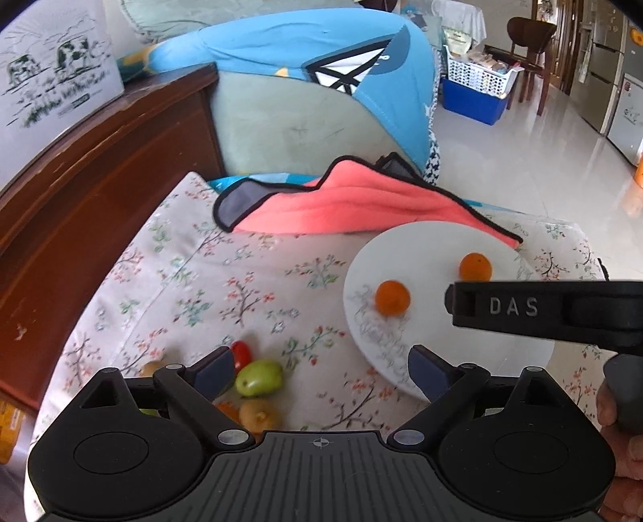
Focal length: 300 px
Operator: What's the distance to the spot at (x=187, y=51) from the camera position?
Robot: Approximately 32.1 centimetres
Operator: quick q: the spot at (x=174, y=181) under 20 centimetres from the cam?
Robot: No
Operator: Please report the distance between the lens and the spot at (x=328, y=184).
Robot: Approximately 36.1 centimetres
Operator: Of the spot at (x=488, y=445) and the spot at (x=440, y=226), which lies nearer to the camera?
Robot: The spot at (x=488, y=445)
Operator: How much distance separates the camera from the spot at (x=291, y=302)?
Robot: Approximately 27.4 centimetres
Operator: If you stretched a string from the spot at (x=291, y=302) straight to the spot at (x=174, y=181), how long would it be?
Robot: Approximately 24.3 centimetres
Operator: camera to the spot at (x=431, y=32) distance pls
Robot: Approximately 119.4 centimetres
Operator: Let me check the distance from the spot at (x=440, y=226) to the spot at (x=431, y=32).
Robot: Approximately 166.9 centimetres
